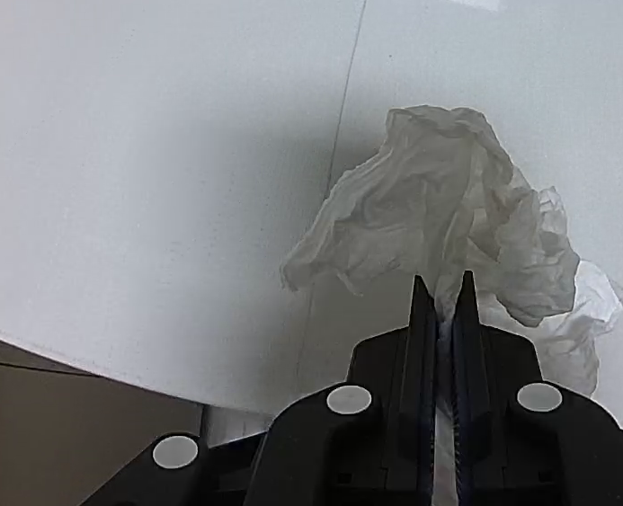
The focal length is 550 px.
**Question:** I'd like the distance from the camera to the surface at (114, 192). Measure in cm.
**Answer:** approximately 22.2 cm

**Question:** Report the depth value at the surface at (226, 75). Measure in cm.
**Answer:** approximately 23.1 cm

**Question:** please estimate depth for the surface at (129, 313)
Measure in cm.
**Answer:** approximately 21.1 cm

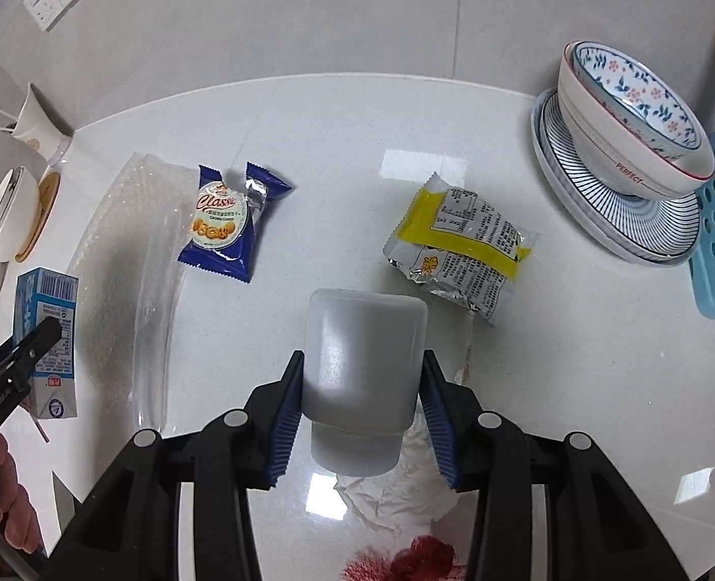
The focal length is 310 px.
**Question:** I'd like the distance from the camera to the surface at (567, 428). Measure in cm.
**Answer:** approximately 16.8 cm

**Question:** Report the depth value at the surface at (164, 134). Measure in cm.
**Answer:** approximately 30.8 cm

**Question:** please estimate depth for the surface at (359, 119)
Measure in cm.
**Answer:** approximately 26.1 cm

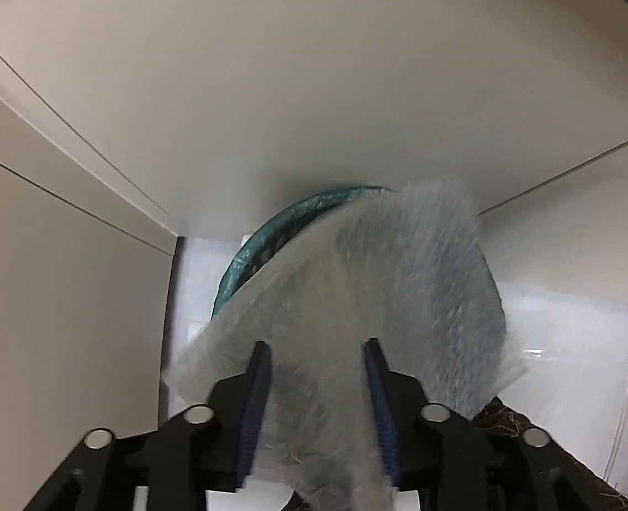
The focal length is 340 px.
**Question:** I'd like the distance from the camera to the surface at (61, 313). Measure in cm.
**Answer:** approximately 23.2 cm

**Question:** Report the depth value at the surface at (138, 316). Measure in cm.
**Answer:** approximately 40.5 cm

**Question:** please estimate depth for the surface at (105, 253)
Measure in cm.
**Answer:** approximately 31.9 cm

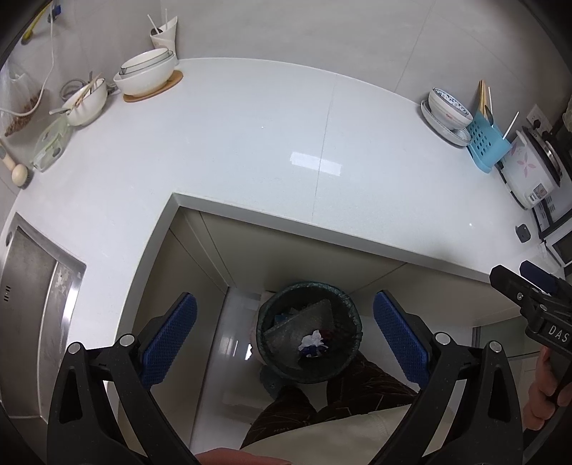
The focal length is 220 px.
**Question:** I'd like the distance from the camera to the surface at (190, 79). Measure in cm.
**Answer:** approximately 48.5 cm

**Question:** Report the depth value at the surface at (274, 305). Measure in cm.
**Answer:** approximately 60.8 cm

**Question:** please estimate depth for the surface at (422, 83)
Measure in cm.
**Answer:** approximately 36.4 cm

